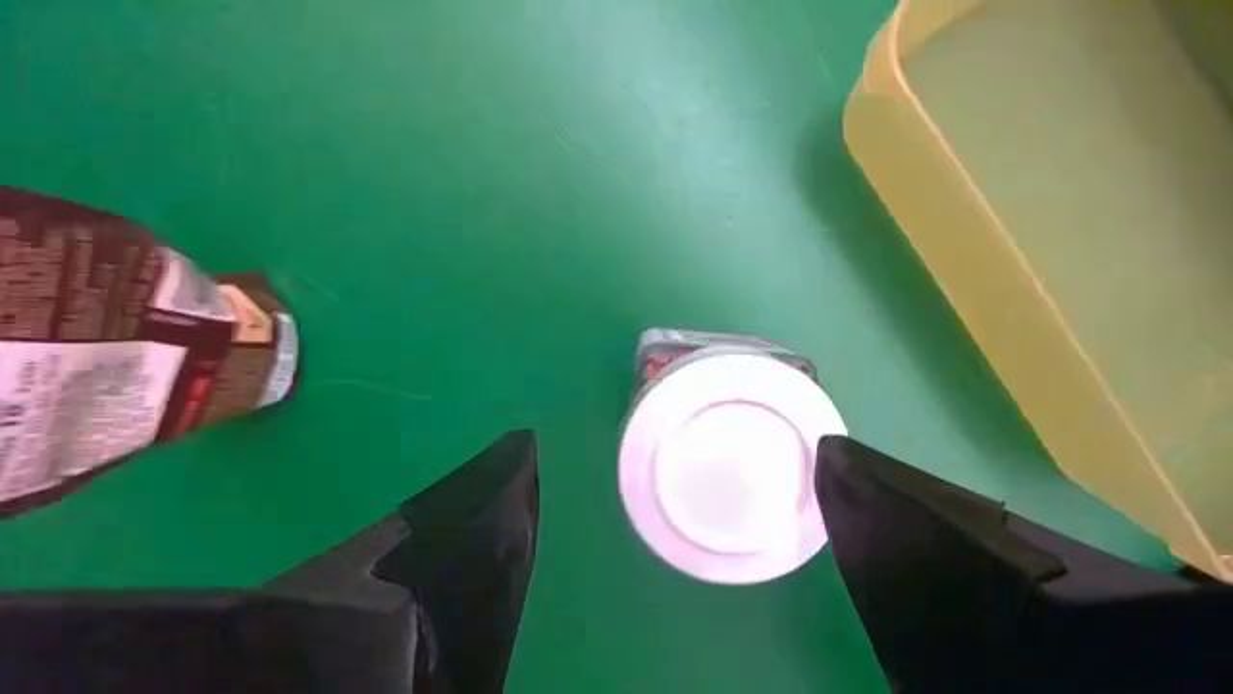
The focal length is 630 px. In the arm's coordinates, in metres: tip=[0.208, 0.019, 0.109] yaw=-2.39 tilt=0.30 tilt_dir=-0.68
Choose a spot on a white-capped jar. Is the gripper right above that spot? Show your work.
White-capped jar: pixel (729, 482)
Where the gripper would land: (685, 454)
Offset right in the image ≈ 0.008 m
Offset up in the image ≈ -0.005 m
Image right, in the arm's axes = (cos(yaw), sin(yaw)) = (cos(-2.39), sin(-2.39)) = (-0.731, -0.683)
Image up, in the arm's axes = (-sin(yaw), cos(yaw)) = (0.683, -0.731)
Move = offset right × image right + offset up × image up = 0.008 × (-0.731, -0.683) + (-0.005) × (0.683, -0.731) = (-0.009, -0.002) m
Target = tip + move = (0.208, 0.019) + (-0.009, -0.002) = (0.199, 0.017) m
Distance to move = √((-0.009)² + (-0.002)²) = 0.009 m
Lined up (within 0.02 m)? 0.009 < 0.02, so yes
